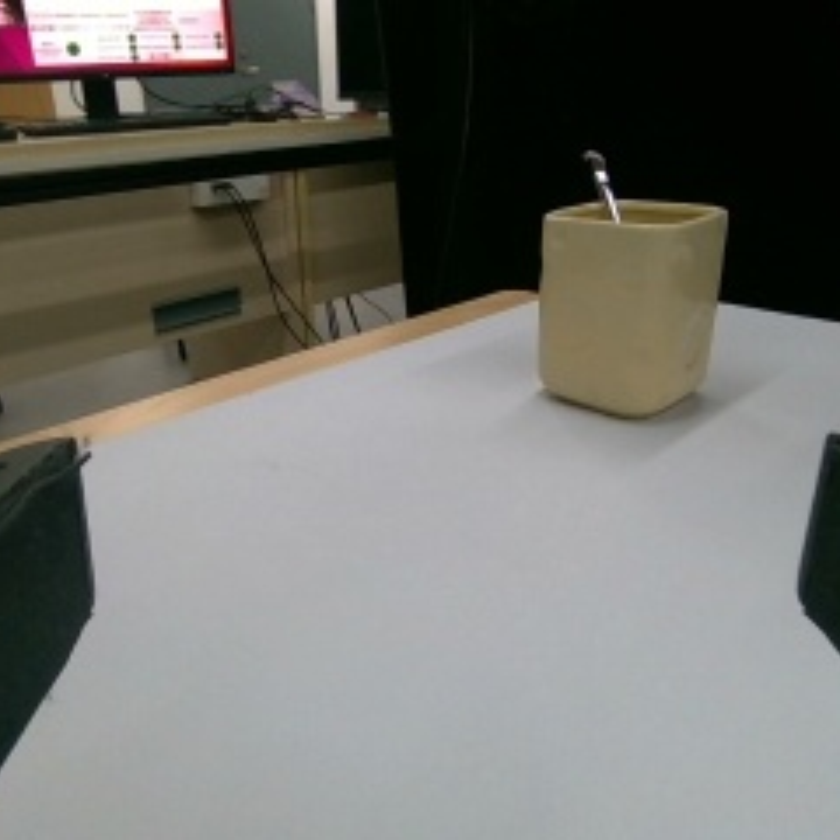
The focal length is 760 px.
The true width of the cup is 94 millimetres.
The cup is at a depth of 396 millimetres.
